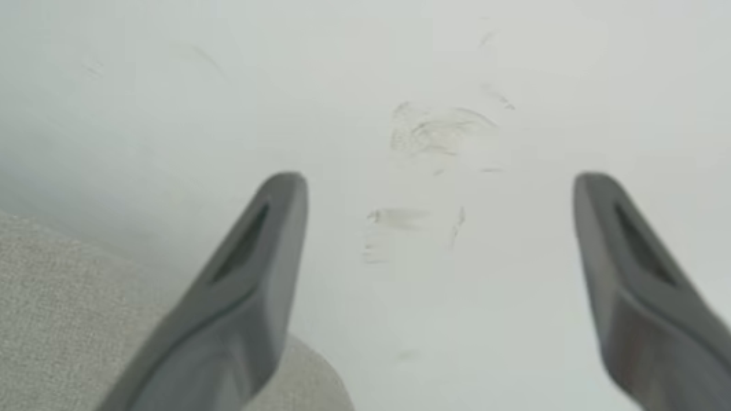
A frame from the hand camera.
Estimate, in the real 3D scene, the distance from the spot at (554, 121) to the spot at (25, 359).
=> about 384 millimetres
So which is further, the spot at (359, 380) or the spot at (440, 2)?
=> the spot at (359, 380)
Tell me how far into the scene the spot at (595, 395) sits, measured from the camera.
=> about 719 millimetres
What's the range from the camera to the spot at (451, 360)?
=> about 684 millimetres
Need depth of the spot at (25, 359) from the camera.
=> about 330 millimetres
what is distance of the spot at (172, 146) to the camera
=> about 536 millimetres
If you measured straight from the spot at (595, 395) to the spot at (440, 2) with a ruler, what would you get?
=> about 473 millimetres
